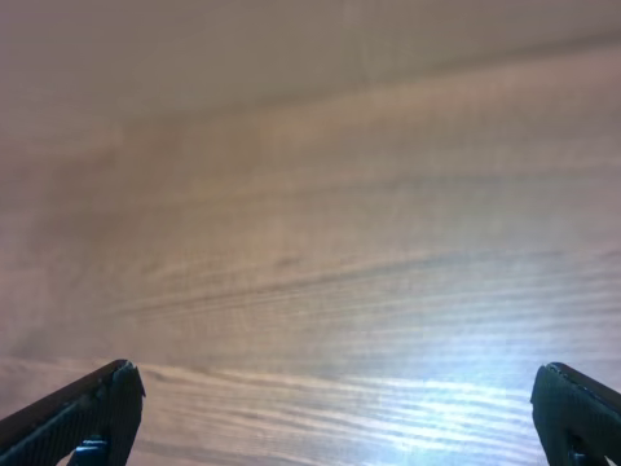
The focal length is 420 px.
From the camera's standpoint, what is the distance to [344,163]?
0.500 meters

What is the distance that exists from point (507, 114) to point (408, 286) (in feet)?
0.745

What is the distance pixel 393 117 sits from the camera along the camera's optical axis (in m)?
0.507

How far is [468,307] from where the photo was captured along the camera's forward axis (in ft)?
1.215

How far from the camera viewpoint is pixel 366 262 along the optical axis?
0.428m

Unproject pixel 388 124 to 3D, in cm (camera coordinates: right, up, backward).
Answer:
(9.6, 13.1, -50.4)

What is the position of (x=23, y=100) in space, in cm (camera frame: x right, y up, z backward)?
(-44.1, 20.5, -67.0)

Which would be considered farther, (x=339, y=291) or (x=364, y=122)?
(x=364, y=122)

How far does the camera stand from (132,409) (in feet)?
0.314

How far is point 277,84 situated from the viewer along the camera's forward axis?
579 millimetres

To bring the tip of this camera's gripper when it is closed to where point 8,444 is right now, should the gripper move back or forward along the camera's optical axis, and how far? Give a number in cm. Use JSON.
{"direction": "back", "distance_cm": 3.3}

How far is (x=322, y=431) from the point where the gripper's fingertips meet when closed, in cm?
30.5

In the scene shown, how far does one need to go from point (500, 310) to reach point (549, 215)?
0.346 ft

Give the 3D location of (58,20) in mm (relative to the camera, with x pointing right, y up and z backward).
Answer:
(-300, 255, -516)

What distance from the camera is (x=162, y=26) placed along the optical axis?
507 millimetres

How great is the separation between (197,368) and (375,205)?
0.835 ft

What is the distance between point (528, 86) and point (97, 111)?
2.048 ft

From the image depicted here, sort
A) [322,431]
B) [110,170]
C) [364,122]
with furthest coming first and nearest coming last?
[110,170]
[364,122]
[322,431]

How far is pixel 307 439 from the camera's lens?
1.207 ft

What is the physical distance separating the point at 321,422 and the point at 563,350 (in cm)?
21.3

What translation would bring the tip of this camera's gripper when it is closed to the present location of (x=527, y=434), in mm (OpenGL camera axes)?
(161, -120, -215)

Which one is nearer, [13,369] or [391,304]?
[391,304]

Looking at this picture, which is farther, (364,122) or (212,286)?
(364,122)

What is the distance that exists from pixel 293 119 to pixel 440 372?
1.220ft

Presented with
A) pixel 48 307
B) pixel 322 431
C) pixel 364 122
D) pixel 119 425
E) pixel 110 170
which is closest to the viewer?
pixel 119 425

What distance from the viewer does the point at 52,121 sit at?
0.714 meters

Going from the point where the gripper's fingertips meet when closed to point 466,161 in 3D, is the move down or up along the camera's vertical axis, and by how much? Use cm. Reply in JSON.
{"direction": "up", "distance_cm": 11.2}
